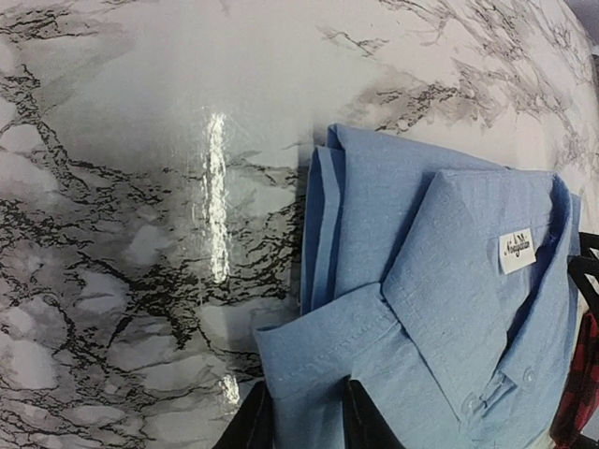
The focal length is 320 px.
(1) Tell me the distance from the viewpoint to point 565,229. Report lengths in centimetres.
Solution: 14.5 cm
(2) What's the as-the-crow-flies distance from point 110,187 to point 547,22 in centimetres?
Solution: 40.4 cm
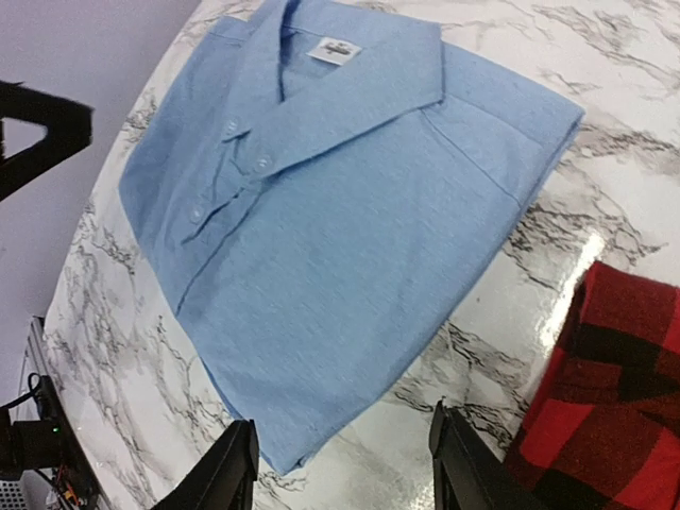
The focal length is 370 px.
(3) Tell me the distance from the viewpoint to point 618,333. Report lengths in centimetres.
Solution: 10.8 cm
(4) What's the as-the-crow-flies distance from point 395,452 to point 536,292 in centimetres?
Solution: 10.3 cm
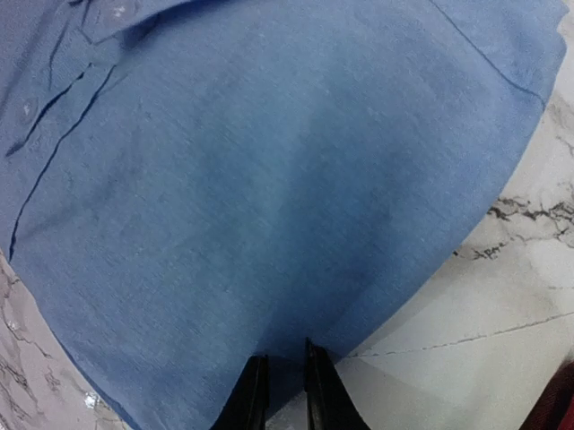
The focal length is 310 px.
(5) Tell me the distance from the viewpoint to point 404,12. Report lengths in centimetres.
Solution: 9.1 cm
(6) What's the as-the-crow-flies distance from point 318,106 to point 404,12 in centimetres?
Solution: 5.1 cm
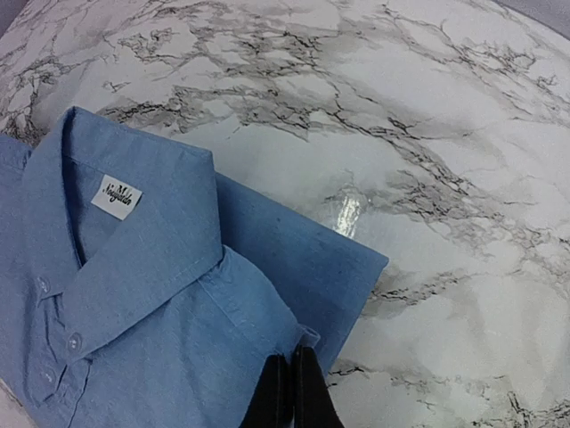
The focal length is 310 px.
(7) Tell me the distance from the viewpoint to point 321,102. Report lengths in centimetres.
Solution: 19.7 cm
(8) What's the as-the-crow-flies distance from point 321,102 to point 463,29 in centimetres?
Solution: 15.3 cm
